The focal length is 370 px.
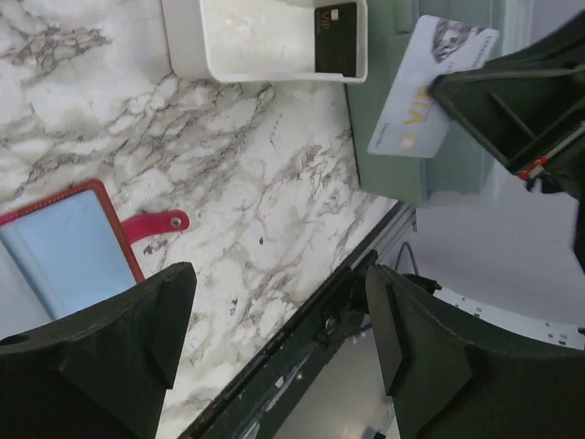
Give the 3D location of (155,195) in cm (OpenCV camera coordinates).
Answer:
(-12.2, -2.1, 32.7)

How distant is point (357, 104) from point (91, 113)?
0.385 metres

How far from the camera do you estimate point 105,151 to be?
28.7 centimetres

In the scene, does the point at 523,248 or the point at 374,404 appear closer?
the point at 523,248

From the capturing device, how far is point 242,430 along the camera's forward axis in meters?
0.471

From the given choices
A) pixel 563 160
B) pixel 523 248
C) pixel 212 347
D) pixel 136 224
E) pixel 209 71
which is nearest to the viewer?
pixel 563 160

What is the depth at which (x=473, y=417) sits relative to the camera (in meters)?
0.062

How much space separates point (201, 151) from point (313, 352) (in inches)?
14.99

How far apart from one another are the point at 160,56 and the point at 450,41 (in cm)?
23.1

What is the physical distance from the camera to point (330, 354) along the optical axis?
0.638 metres

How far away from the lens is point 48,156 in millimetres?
256

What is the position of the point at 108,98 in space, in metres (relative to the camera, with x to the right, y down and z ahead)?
(-0.142, -0.093, 0.283)

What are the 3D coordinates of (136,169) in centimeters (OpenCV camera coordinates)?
(-13.1, -4.2, 30.9)

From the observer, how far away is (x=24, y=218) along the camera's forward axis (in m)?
0.247

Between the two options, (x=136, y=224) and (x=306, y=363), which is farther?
(x=306, y=363)

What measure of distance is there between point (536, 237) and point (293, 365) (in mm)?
544

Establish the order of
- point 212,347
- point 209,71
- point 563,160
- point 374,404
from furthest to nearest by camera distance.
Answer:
point 374,404, point 212,347, point 209,71, point 563,160

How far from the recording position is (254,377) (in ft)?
1.582

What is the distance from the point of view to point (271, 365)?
1.664 feet

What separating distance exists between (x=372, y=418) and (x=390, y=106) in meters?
0.847

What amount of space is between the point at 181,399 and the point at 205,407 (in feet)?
0.145

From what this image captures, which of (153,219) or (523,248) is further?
(523,248)

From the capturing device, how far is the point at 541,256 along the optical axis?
0.727 m
